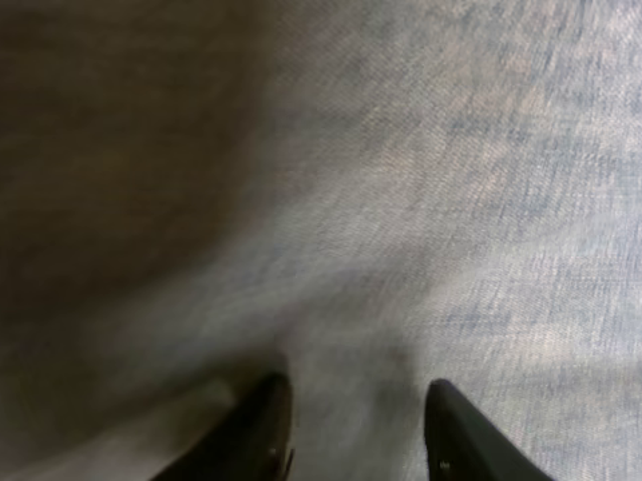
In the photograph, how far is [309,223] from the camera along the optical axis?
8.5 centimetres

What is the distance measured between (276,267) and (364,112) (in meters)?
0.034

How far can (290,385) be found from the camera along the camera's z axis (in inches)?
3.67

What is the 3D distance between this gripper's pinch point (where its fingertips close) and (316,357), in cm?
1.3

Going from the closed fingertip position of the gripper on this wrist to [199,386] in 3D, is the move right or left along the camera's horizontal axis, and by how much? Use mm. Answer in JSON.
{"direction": "left", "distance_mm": 33}

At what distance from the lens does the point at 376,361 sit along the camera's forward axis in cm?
9.6

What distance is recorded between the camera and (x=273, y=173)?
8.2 centimetres

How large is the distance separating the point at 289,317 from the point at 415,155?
41mm

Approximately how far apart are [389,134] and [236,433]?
58 millimetres

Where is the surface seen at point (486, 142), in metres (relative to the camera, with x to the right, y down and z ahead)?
(0.034, -0.020, 0.086)

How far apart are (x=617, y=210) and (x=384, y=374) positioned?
66mm

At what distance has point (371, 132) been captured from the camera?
8.2 cm

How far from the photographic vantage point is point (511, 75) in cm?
8.2

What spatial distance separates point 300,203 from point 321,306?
2.2 centimetres

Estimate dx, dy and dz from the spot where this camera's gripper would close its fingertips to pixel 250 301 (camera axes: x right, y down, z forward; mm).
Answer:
(-22, -22, -7)

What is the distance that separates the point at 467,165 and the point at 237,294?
5.3cm

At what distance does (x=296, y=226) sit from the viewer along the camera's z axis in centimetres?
8.5

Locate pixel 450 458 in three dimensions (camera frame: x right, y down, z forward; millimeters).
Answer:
(22, 37, 71)

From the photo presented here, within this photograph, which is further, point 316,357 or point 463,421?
point 316,357

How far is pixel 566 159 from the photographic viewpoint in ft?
0.292

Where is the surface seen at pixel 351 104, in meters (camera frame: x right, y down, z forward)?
(0.006, -0.025, 0.080)

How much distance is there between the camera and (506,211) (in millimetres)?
90
